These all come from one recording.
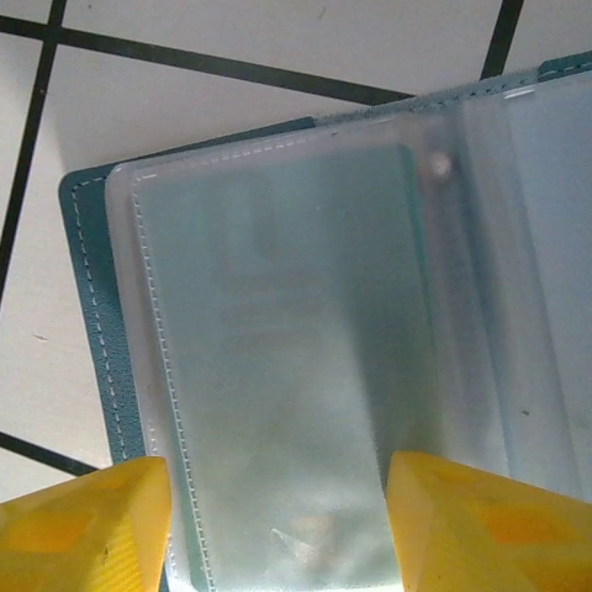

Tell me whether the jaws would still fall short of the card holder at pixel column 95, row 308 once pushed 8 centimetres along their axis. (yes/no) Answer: no
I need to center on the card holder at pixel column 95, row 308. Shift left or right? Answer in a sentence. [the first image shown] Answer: With the gripper as reference, the card holder at pixel column 95, row 308 sits to the left.
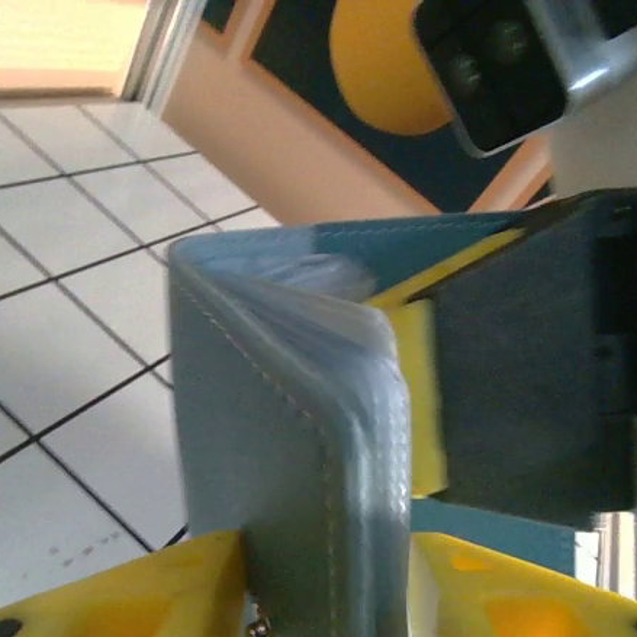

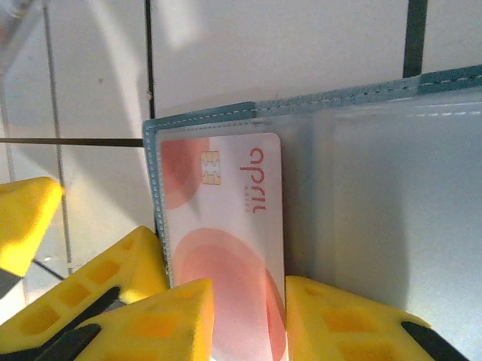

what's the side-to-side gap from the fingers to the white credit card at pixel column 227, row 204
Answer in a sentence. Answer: Compared with the fingertips, the white credit card at pixel column 227, row 204 sits off to the side by 0.7 centimetres to the left.
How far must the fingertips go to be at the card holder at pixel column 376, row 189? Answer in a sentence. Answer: The distance separating the card holder at pixel column 376, row 189 from the fingertips is 5.0 centimetres.
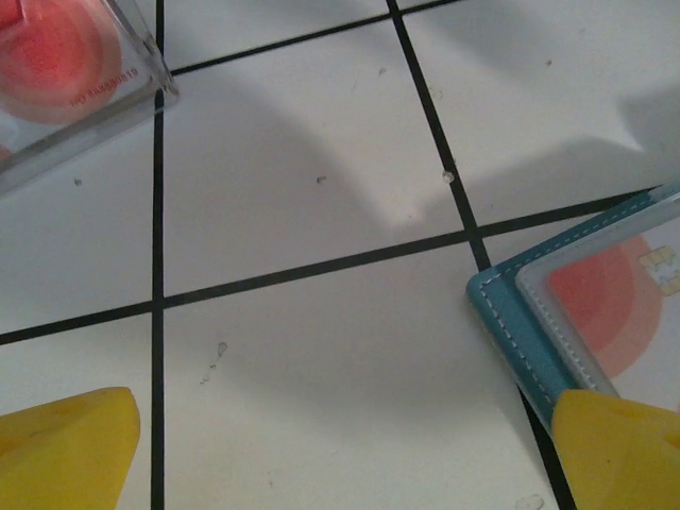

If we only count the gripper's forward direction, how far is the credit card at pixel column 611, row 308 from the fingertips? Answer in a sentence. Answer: Looking down the gripper's axis, the fingertips are behind the credit card at pixel column 611, row 308 by 1.8 centimetres.
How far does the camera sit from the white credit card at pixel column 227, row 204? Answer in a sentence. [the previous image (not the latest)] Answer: The camera sees the white credit card at pixel column 227, row 204 at a depth of 9.5 centimetres.
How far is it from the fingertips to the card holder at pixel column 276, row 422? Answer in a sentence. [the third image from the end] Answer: The Euclidean distance from the gripper fingertips to the card holder at pixel column 276, row 422 is 3.2 centimetres.
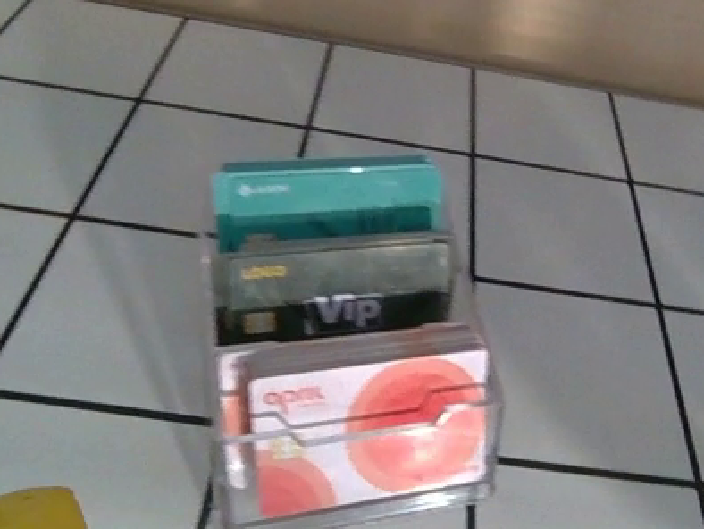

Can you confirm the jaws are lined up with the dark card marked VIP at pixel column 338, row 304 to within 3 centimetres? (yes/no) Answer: no
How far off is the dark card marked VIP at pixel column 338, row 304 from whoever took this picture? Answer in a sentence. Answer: From the lens, the dark card marked VIP at pixel column 338, row 304 is about 27.2 centimetres away.
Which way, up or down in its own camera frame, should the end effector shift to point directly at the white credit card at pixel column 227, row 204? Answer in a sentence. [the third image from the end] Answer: In my own camera frame, to point at the white credit card at pixel column 227, row 204 I have to go up.
